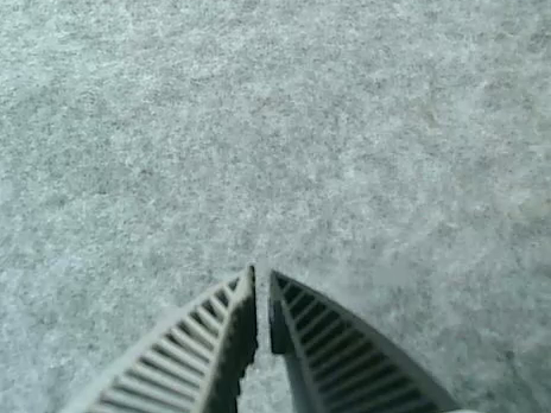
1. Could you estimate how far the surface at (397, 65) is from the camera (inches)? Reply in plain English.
The distance between the camera and the surface at (397, 65) comes out to 7.2 inches.
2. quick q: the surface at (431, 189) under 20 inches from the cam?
Yep
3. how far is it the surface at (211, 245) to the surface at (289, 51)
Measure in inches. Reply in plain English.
From the surface at (211, 245) to the surface at (289, 51) it is 3.0 inches.
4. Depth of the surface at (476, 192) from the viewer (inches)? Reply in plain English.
The estimated depth of the surface at (476, 192) from the camera is 6.4 inches.
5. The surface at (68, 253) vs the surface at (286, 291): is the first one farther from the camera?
Yep
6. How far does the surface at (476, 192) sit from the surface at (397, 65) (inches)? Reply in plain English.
The distance of the surface at (397, 65) from the surface at (476, 192) is about 2.1 inches.
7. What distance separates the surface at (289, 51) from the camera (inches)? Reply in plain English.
The surface at (289, 51) sits 7.7 inches from the camera.
